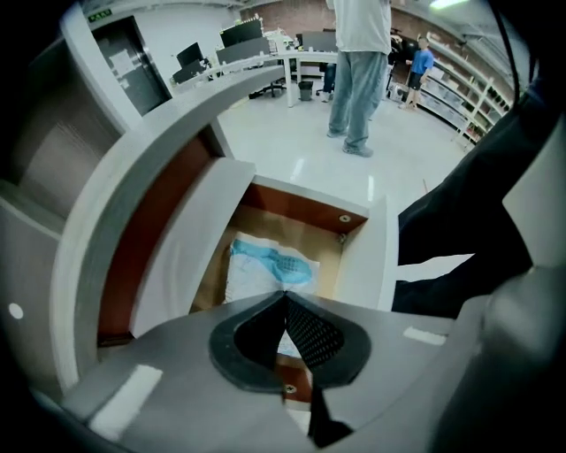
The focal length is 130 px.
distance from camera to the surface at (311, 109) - 1507 millimeters
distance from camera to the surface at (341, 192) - 896 millimeters
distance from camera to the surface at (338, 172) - 971 millimeters
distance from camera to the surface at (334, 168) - 987 millimeters
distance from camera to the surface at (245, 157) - 1152 millimeters
